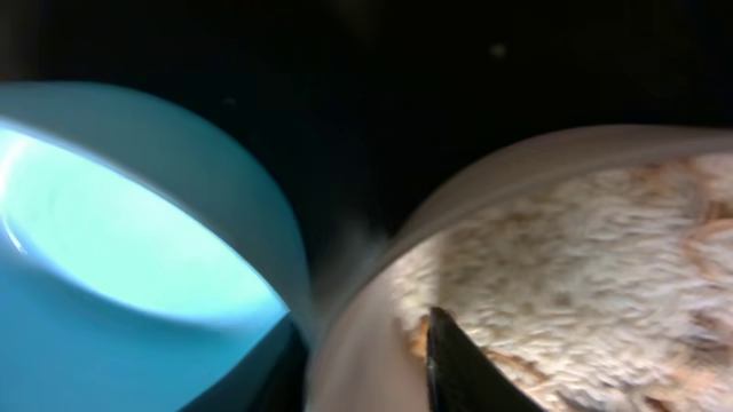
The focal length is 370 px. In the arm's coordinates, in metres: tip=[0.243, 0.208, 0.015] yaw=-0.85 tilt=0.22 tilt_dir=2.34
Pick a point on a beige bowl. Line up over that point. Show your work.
Beige bowl: pixel (378, 285)
Going straight down, the gripper lands at: (368, 319)
Offset right in the picture ≈ 0.001 m
Offset up in the picture ≈ 0.009 m
Picture right, in the arm's axes = (cos(yaw), sin(yaw)) = (cos(-0.85), sin(-0.85)) = (0.660, -0.751)
Picture up, in the arm's axes = (-sin(yaw), cos(yaw)) = (0.751, 0.660)
Move = offset right * picture right + offset up * picture up = 0.001 * (0.660, -0.751) + 0.009 * (0.751, 0.660) = (0.007, 0.005) m
Goal = tip + move = (0.243, 0.208) + (0.007, 0.005) = (0.250, 0.213) m
Length of the move = sqrt(0.007^2 + 0.005^2) = 0.009 m
Lined up before moving (within 0.02 m)? 0.009 < 0.02, so yes
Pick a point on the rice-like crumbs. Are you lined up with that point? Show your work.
Rice-like crumbs: pixel (573, 263)
Going straight down, the gripper lands at: (368, 319)
Offset right in the picture ≈ 0.051 m
Offset up in the picture ≈ 0.017 m
Picture right, in the arm's axes = (cos(yaw), sin(yaw)) = (cos(-0.85), sin(-0.85)) = (0.660, -0.751)
Picture up, in the arm's axes = (-sin(yaw), cos(yaw)) = (0.751, 0.660)
Move = offset right * picture right + offset up * picture up = 0.051 * (0.660, -0.751) + 0.017 * (0.751, 0.660) = (0.046, -0.027) m
Goal = tip + move = (0.243, 0.208) + (0.046, -0.027) = (0.289, 0.181) m
Length of the move = sqrt(0.046^2 + (-0.027)^2) = 0.053 m
Lined up (within 0.02 m)? 0.053 >= 0.02, so no
